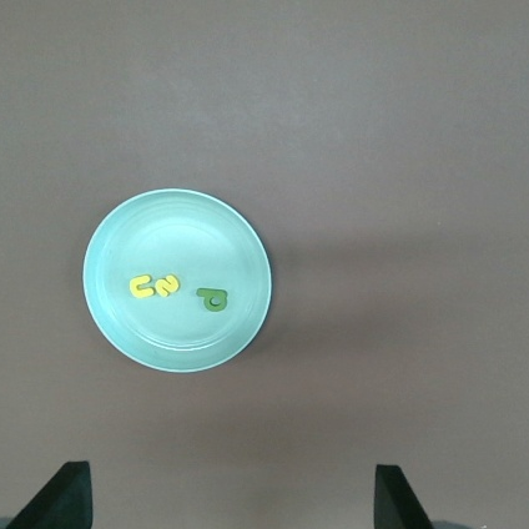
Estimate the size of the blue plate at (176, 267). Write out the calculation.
Real size ≈ 19.8 cm
Edges: (84, 280), (270, 280)
Apparent size = 270 - 84 = 186 px
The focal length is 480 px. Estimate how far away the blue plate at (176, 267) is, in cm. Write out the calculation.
Distance from the camera = focal length · real size / apparent size = 480 · 19.8 / 186 = 51.1 cm
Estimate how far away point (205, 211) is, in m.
0.508
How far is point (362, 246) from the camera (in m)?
0.525
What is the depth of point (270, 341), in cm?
55.1
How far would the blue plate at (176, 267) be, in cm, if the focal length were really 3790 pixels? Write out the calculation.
Distance from the camera = focal length · real size / apparent size = 3790 · 19.8 / 186 = 403.5 cm
